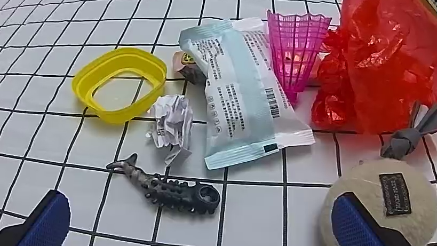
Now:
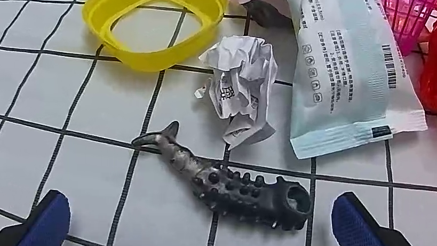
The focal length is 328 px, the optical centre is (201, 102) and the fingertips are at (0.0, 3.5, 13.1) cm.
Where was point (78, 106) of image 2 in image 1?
[73, 148]
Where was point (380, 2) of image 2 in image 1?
[268, 58]
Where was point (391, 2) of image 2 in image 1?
[279, 55]
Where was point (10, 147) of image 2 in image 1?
[28, 177]
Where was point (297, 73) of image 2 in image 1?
[208, 115]
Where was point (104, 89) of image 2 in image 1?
[89, 136]
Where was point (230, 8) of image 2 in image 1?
[172, 74]
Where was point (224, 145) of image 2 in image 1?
[166, 166]
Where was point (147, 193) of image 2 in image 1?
[117, 198]
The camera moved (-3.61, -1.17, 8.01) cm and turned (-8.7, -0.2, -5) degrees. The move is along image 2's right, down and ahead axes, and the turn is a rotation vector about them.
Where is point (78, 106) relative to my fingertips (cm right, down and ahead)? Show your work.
In image 1: (73, 148)
Lens distortion: too large to triangulate
Estimated depth ~ 15.7 cm
Right of the camera ~ -6.2 cm
Down from the camera ~ 0.2 cm
Offset = (right, down, depth) - fingertips = (-6.2, 0.2, 15.7) - (0.0, 3.5, 13.1) = (-6.2, -3.3, 2.6) cm
If I closed now, would that point be between the fingertips? no
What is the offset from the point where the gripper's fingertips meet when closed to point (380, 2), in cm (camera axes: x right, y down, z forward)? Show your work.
In image 1: (268, 58)
Lens distortion: too large to triangulate
Estimated depth ~ 13.9 cm
Right of the camera ~ 8.8 cm
Down from the camera ~ -4.9 cm
Offset = (right, down, depth) - fingertips = (8.8, -4.9, 13.9) - (0.0, 3.5, 13.1) = (8.8, -8.4, 0.8) cm
If I closed now, would that point be between the fingertips? no
